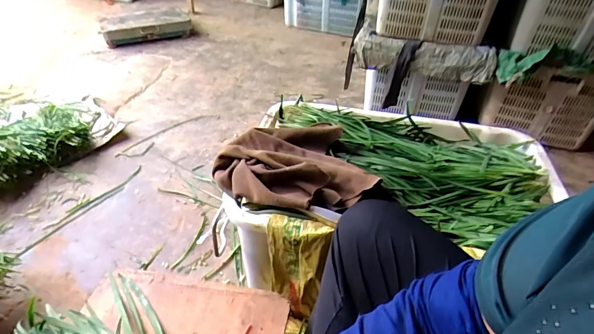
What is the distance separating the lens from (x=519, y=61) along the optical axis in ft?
4.63

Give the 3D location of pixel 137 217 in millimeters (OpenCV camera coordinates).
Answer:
(-504, 160, 1192)

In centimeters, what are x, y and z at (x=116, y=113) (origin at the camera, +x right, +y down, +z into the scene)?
(-78.8, -23.3, 164.0)

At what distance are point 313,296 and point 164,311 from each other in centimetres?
29.1

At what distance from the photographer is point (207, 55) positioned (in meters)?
2.21

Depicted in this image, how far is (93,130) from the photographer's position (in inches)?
61.08

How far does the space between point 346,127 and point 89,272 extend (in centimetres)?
79.1

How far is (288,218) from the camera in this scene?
68.0cm

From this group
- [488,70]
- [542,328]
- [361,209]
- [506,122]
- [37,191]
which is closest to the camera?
[542,328]

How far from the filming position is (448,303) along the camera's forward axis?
0.34 m

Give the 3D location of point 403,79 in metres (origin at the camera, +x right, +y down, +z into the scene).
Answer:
(0.449, -0.368, 1.580)

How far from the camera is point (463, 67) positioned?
1.43m

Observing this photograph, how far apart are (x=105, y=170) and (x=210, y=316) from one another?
898mm

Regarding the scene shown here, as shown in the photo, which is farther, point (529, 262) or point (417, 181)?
point (417, 181)

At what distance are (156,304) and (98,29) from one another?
83.32 inches

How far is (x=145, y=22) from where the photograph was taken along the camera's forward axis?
2.38 m

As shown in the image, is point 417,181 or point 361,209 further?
point 417,181

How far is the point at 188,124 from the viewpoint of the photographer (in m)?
1.59

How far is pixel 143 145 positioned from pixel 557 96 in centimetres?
162.6

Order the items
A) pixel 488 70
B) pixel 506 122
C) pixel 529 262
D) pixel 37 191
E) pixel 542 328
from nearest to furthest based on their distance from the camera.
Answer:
1. pixel 542 328
2. pixel 529 262
3. pixel 37 191
4. pixel 488 70
5. pixel 506 122

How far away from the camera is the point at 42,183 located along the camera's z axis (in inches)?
50.02

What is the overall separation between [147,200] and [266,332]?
33.77 inches

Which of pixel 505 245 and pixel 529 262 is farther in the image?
pixel 505 245
